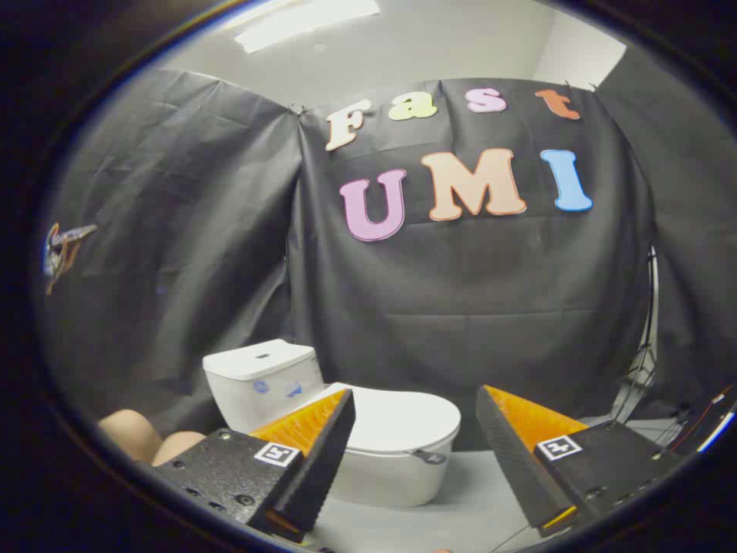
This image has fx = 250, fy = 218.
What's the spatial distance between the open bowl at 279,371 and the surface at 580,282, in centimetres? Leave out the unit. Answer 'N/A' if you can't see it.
N/A
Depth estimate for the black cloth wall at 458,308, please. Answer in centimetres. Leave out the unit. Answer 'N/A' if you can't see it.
79.0
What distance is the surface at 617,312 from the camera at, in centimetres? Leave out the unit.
55.3
